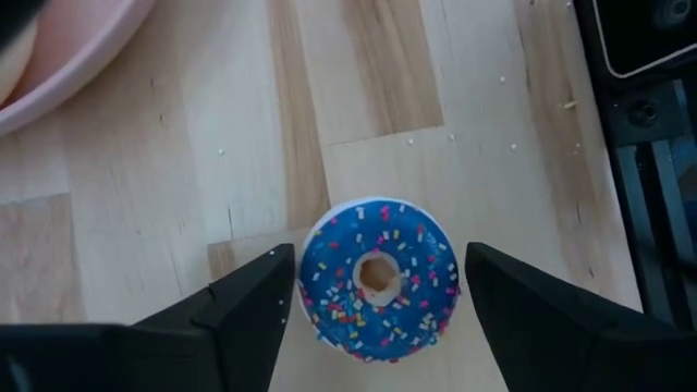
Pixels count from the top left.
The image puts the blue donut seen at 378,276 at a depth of 10.3 cm.
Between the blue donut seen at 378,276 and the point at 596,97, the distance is 9.0 cm.
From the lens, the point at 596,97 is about 11.2 cm away.
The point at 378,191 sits 11.2 cm from the camera.
